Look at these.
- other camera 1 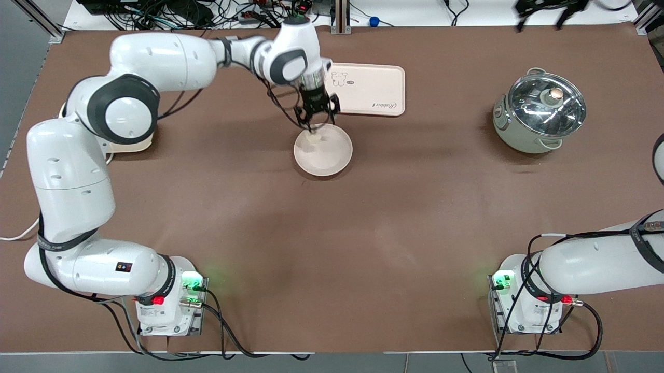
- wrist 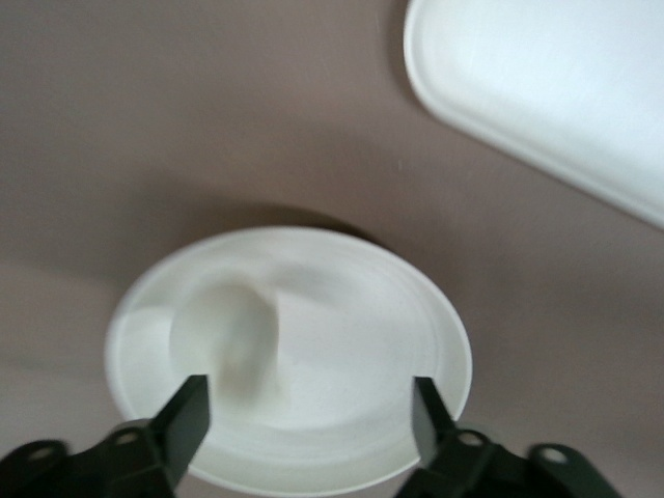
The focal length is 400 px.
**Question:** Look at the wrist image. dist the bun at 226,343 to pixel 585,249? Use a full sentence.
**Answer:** The bun at 226,343 and pixel 585,249 are 20.2 cm apart.

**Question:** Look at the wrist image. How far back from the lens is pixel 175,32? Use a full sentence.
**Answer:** In camera coordinates, pixel 175,32 has a depth of 16.3 cm.

